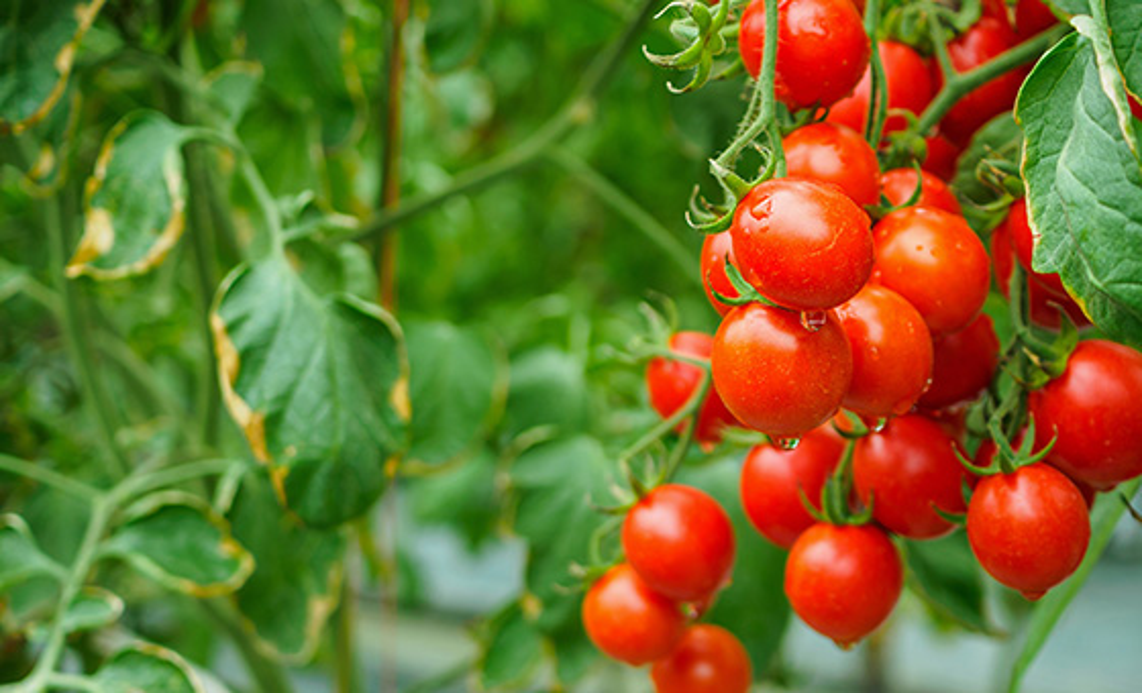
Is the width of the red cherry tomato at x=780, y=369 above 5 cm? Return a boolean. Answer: False
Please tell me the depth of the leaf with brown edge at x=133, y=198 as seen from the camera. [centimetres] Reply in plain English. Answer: Maybe 44.0 cm.
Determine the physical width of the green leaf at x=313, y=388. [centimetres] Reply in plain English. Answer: I'd say 5.0 cm.
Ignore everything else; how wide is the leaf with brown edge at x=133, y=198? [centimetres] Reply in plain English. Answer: Probably around 2.9 cm.
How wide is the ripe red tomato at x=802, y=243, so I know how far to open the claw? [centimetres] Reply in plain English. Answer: My estimate is 2.9 cm.
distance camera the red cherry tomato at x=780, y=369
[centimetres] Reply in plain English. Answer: 30.6 cm, roughly.
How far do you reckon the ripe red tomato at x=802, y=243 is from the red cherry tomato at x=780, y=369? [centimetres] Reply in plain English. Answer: Approximately 2.6 cm.
